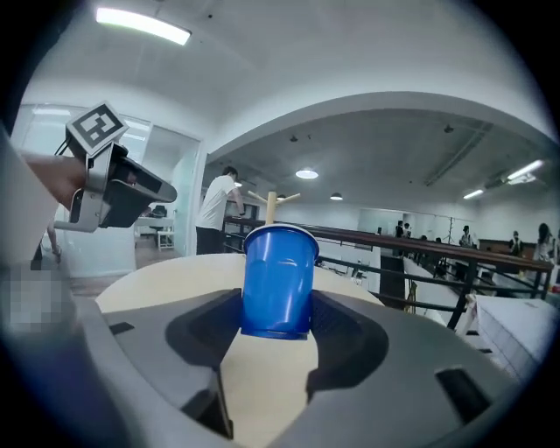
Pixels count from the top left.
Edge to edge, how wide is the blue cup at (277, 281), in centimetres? roughly 5.8 centimetres
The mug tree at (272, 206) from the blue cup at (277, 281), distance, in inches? Best guess: 10.4 inches.
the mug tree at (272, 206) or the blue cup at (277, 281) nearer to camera The blue cup is closest.
